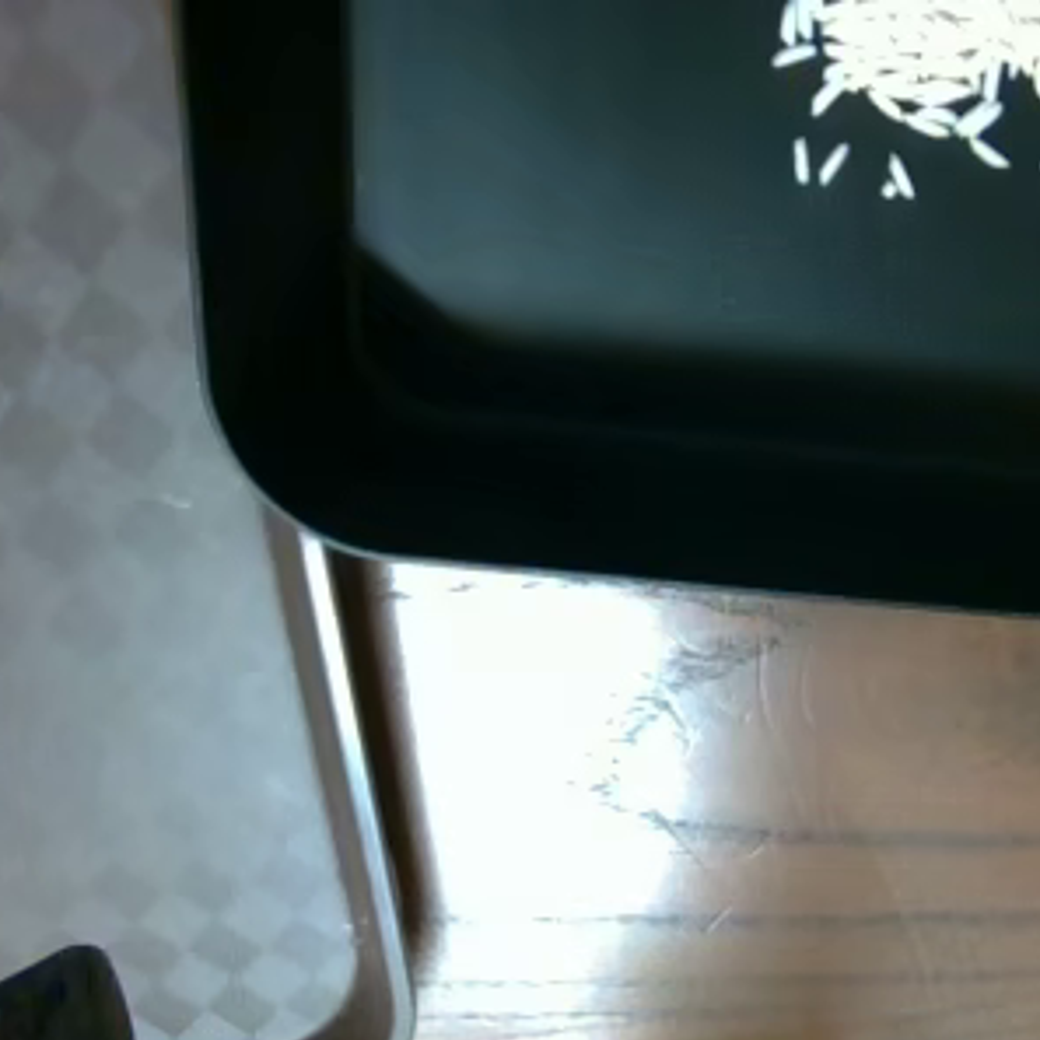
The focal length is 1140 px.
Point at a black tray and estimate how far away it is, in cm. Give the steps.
Location: (593, 355)
Edges: (965, 603), (1010, 112)
Apparent size = sqrt((1010 - 965)^2 + (603 - 112)^2) = 493 px
Real size: about 7.5 cm
Depth = focal length * real size / apparent size = 1140 * 7.5 / 493 = 17.3 cm
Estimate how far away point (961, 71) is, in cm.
16.7
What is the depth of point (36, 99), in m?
0.171
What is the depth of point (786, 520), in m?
0.183
